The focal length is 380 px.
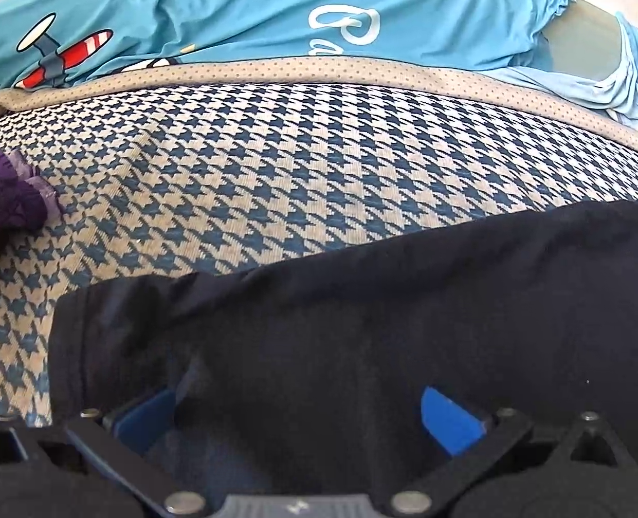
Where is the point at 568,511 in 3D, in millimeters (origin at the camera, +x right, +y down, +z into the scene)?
(47, 44, 47)

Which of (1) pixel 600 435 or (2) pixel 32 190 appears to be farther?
(2) pixel 32 190

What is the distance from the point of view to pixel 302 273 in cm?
19.0

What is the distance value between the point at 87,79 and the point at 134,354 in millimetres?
403

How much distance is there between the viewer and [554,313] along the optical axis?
184mm

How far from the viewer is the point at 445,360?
0.168 m

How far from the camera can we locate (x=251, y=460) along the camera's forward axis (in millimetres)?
133

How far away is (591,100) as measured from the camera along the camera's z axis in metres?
0.364

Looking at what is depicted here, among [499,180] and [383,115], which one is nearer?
[499,180]

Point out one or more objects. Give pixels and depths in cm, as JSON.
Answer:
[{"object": "blue-and-beige houndstooth mattress", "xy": [263, 162], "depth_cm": 27.6}, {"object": "blue cartoon sheet", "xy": [237, 1], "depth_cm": 35.2}, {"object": "black garment", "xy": [392, 305], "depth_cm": 18.7}]

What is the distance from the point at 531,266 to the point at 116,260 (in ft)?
0.818

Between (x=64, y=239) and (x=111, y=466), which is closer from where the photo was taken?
(x=111, y=466)

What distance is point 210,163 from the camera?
0.274 m

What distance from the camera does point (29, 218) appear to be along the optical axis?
214 mm

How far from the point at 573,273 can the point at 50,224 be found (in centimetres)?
35.6

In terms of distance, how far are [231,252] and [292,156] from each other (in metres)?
0.101

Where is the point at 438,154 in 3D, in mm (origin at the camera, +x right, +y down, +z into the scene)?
(96, -85, 292)

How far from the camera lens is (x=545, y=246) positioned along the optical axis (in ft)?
0.675
